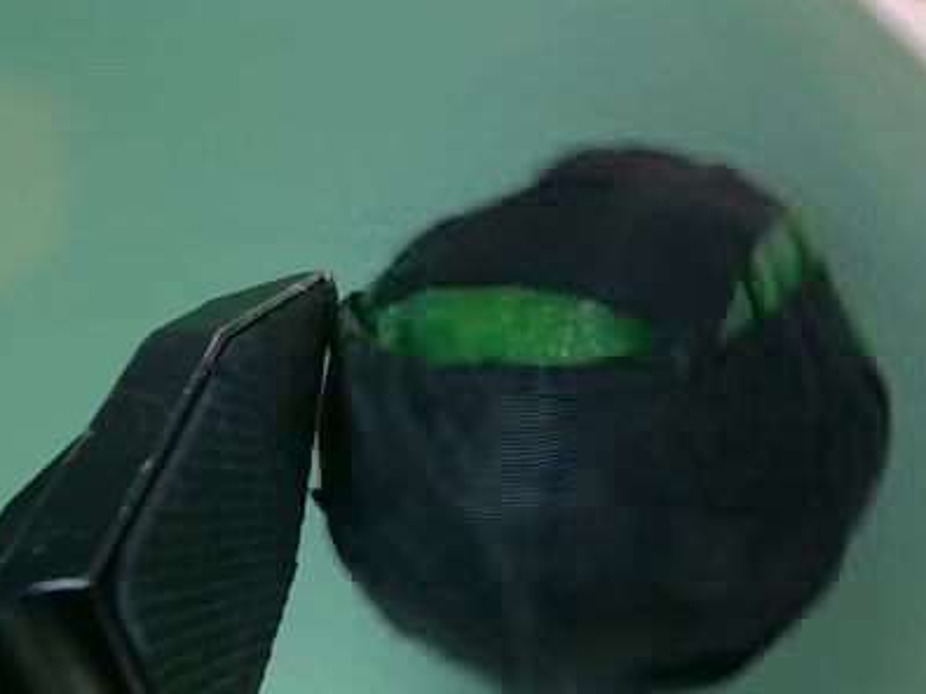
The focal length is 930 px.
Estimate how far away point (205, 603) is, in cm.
6.7
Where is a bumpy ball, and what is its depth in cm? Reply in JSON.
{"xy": [606, 444], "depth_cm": 7.8}
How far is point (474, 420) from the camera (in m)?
0.078
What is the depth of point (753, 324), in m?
0.087
